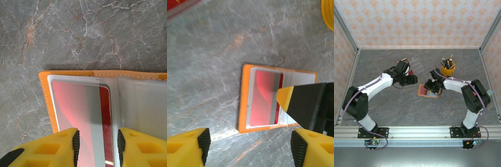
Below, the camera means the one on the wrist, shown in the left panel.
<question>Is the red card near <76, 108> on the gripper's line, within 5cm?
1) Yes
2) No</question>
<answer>1)</answer>
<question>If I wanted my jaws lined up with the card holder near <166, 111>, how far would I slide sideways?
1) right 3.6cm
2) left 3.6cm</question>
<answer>1)</answer>
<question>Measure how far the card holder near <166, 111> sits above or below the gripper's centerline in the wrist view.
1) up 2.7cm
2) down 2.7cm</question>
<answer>1)</answer>
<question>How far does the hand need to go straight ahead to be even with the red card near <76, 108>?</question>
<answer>1.7cm</answer>
